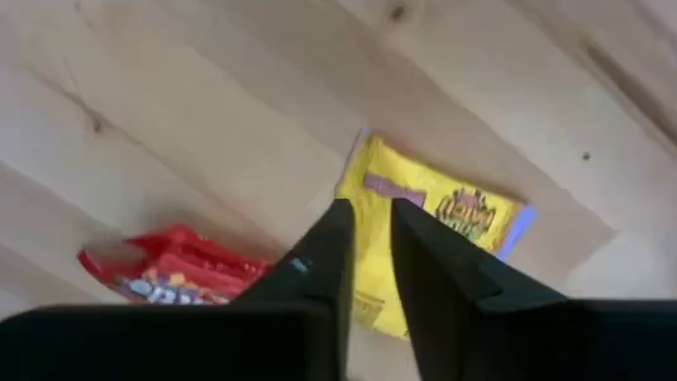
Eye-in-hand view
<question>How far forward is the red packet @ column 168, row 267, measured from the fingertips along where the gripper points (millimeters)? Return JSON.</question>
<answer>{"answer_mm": 40}</answer>
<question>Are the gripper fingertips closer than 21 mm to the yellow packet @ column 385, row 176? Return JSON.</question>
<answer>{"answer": false}</answer>
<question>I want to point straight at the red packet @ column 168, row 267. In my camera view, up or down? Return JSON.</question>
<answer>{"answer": "down"}</answer>
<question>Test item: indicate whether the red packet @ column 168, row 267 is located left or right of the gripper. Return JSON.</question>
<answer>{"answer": "left"}</answer>
